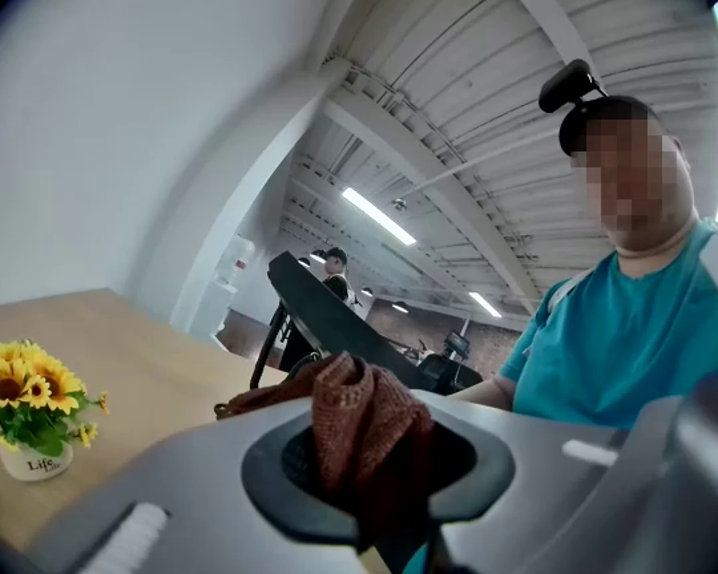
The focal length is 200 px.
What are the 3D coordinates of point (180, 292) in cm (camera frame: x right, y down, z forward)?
(-97.6, 2.4, 89.1)

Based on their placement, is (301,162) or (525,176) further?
(301,162)

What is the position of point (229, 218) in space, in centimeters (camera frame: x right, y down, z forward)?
(-82.8, -44.3, 113.3)

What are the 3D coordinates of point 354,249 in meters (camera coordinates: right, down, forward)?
(-0.116, -0.942, 4.925)

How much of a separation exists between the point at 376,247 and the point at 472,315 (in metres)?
2.932

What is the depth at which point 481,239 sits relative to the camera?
86.69 inches

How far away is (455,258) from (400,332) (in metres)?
2.669

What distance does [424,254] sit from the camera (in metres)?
4.233

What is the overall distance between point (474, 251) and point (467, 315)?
2183 millimetres

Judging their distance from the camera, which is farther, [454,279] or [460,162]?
[454,279]

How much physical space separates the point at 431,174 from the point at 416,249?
8.086 feet

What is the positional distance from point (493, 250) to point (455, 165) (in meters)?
1.194

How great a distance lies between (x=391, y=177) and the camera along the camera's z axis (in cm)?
248.9

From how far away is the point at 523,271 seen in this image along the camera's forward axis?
269.0cm

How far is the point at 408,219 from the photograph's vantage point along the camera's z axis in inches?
128.61

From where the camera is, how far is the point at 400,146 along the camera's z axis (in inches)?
63.92

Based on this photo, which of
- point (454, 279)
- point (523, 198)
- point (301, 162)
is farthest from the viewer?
point (454, 279)

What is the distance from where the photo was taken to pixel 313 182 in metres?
3.322

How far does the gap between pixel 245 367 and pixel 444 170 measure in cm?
236.3

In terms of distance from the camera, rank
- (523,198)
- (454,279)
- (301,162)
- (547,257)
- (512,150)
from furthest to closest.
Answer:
(454,279) → (301,162) → (547,257) → (523,198) → (512,150)

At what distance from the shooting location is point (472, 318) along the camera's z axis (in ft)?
15.071

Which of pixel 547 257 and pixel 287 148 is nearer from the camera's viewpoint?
pixel 287 148

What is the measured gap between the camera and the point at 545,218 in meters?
1.682
